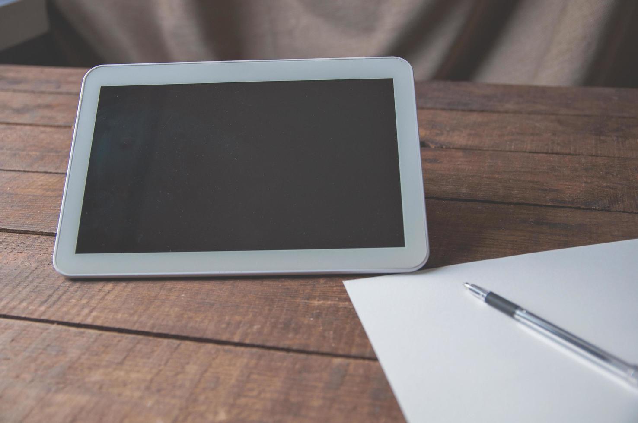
nearer the camera? the spot at pixel [59, 358] or the spot at pixel [565, 100]
the spot at pixel [59, 358]
Could you tell me how far apart the spot at pixel [565, 100] and the tablet at pixel [244, 169] really are (cm)?
roughly 33.9 cm
Range to the tablet (cm)?
roughly 52.2 cm
